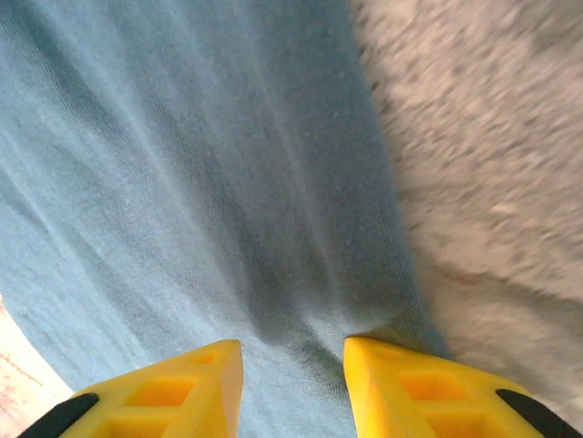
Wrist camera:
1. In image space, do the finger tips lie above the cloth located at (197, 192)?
no
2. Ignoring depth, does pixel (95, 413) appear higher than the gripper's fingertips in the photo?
no
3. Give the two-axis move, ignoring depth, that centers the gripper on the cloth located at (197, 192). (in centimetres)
left by 2.5cm, then up by 3.9cm
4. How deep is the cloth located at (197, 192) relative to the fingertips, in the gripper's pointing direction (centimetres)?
1.6cm
